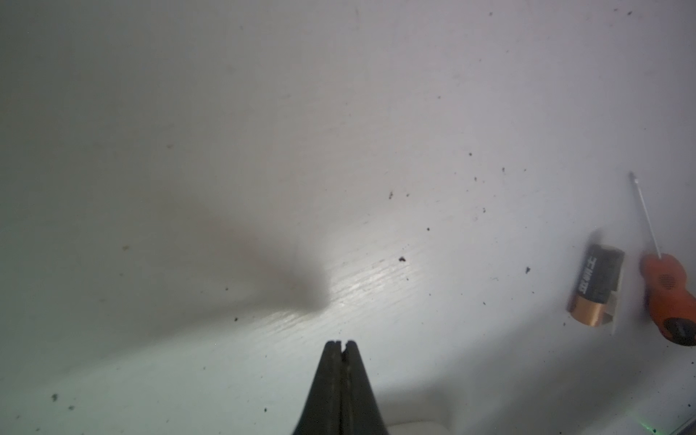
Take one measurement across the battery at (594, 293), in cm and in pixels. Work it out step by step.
Physical size ≈ 5.0 cm
Edges: (585, 324), (609, 246)
Size in pixels = √((609 - 585)² + (324 - 246)²) = 82 px
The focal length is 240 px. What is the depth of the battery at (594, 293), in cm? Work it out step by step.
Depth = focal length × physical size / size in pixels = 240 × 5.0 / 82 = 14.6 cm
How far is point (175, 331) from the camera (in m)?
0.09
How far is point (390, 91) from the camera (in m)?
0.09
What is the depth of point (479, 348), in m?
0.14
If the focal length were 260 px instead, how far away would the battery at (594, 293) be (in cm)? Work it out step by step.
Depth = focal length × physical size / size in pixels = 260 × 5.0 / 82 = 15.9 cm
